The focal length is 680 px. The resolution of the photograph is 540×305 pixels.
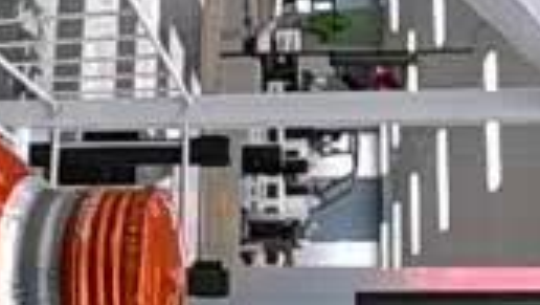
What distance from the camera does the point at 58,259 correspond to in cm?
12.6

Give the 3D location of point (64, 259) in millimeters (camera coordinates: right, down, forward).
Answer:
(-39, 20, 126)

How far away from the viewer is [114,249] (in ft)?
0.413

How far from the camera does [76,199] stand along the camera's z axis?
0.442 feet

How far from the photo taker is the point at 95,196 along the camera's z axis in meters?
0.134

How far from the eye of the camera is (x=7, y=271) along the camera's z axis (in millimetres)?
123

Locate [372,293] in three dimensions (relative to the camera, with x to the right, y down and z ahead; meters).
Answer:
(0.193, 0.274, 1.334)

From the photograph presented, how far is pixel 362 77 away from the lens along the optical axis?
8318 mm

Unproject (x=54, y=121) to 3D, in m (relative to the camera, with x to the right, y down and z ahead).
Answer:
(-0.121, -0.018, 0.376)

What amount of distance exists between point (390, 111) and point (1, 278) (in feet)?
0.914

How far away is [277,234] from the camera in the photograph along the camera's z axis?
7817 millimetres

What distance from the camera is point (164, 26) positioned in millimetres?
4980

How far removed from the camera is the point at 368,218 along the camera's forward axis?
25.476 ft
